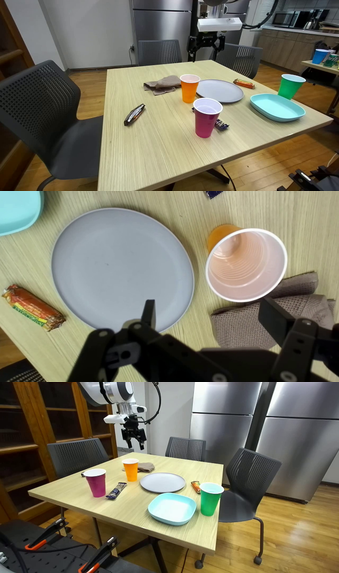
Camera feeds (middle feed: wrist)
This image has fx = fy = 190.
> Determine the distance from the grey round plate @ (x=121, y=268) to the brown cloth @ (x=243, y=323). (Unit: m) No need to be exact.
roughly 0.26 meters
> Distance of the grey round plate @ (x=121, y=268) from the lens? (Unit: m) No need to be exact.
roughly 0.36 meters
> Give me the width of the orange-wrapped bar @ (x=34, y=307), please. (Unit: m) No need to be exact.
roughly 0.04 meters
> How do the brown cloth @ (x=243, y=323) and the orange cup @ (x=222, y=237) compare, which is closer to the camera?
the orange cup
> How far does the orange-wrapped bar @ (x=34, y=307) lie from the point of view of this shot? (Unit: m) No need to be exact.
roughly 0.39 meters
